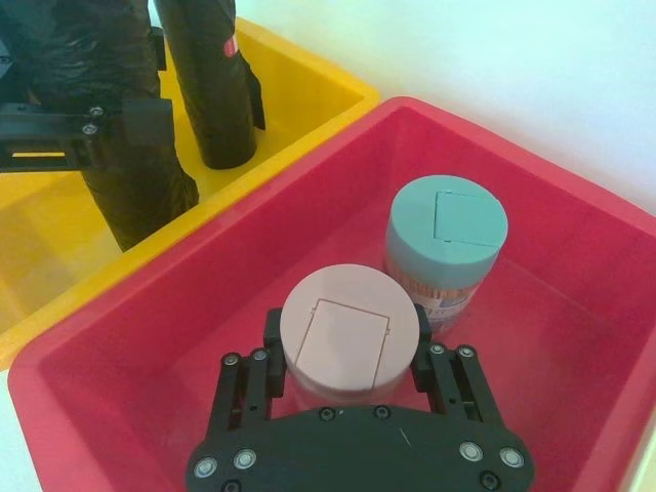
Tell me the width of the pink-lidded jar seen at (350, 329) in the real world. I need it in mm.

50 millimeters

Checking: how far is the teal-lidded jar seen at (445, 241) from my camera right now? I need it in mm.

163 millimeters

How far from the camera would you say the pink-lidded jar seen at (350, 329) is? I need it in mm.

144 millimeters

